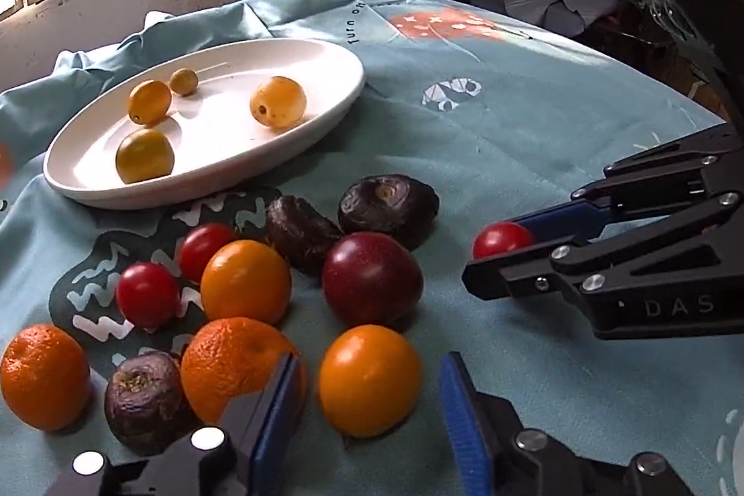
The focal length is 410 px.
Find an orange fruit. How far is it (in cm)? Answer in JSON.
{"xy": [247, 276], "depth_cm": 15.5}
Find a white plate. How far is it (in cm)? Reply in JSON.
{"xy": [79, 170], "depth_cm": 24.9}
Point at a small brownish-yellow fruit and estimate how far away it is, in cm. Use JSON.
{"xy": [276, 104], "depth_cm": 25.3}
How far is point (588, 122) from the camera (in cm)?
26.8
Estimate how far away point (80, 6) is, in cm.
71.1
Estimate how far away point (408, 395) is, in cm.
13.0
